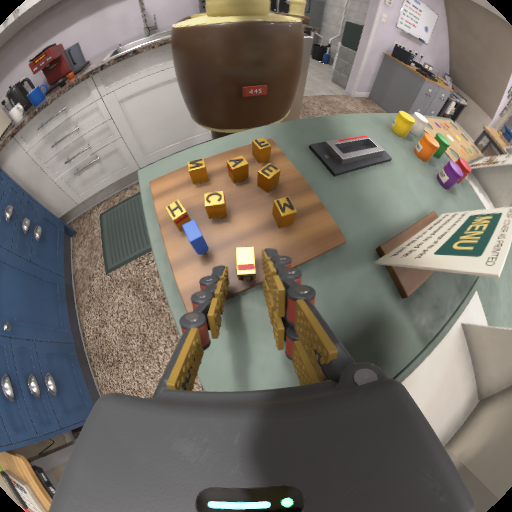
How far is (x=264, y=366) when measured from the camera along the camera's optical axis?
0.626 ft

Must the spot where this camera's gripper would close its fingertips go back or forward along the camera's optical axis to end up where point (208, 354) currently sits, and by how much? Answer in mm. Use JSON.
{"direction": "forward", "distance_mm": 27}

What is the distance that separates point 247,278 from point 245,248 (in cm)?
3.1

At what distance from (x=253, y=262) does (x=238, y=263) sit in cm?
1.4

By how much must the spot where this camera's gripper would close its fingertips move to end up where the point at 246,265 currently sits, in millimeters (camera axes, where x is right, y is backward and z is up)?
(-1, -30, 13)

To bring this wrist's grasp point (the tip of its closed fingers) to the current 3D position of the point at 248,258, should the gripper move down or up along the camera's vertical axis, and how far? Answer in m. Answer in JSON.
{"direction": "up", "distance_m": 0.020}

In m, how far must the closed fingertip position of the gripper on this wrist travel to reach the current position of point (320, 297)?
0.096

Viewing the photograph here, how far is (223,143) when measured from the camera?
0.984 feet

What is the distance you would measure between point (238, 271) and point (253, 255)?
0.021 metres

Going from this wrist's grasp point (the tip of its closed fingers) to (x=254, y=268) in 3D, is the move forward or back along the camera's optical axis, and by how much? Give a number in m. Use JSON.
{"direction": "forward", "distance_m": 0.029}

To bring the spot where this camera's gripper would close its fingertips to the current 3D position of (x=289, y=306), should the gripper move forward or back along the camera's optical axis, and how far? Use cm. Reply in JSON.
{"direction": "back", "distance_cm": 6.5}

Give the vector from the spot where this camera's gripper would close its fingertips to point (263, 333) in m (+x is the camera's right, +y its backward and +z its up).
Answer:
(0.016, -0.036, -0.057)

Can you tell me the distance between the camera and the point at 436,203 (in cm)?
27.3

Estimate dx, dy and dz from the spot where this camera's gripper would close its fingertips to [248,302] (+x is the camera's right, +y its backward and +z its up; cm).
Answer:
(0.0, -4.7, -2.7)

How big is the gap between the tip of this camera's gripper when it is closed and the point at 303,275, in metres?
0.084

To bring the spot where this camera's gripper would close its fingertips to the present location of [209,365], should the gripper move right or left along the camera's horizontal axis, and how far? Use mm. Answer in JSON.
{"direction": "left", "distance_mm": 40}

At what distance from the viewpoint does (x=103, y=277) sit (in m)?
1.045

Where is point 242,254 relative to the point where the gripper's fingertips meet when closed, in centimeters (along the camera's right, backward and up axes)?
(-0.5, -3.4, 2.4)

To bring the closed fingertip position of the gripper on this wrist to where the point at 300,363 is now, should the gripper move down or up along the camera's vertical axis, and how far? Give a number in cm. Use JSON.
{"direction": "down", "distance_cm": 3.1}

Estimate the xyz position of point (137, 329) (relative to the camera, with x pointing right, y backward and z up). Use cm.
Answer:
(-64.2, -95.1, -39.8)
